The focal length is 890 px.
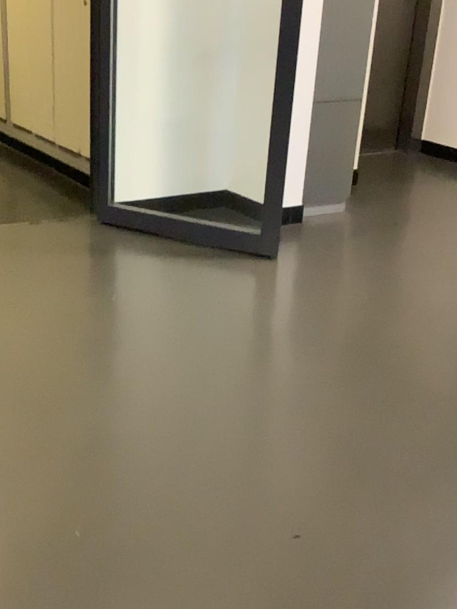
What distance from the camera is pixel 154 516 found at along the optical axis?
6.76 ft

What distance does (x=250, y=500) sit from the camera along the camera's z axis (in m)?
2.15

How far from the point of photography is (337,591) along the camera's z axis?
1.85 m

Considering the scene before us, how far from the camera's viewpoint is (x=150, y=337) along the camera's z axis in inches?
120

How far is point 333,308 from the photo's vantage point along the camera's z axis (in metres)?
3.42

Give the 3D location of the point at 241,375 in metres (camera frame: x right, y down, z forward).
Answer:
(0.04, 0.22, 2.80)

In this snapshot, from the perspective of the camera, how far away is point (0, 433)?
7.78 ft

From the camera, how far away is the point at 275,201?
4404 millimetres

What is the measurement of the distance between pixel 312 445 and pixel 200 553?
58 centimetres

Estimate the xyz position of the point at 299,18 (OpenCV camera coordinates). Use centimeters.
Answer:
(33, -133, 423)

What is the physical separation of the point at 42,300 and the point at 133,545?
61.9 inches

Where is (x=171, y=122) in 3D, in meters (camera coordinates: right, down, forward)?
(-0.29, -0.92, 4.52)

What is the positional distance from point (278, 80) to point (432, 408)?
219cm

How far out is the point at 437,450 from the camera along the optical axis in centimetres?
243

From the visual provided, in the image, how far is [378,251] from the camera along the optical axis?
166 inches
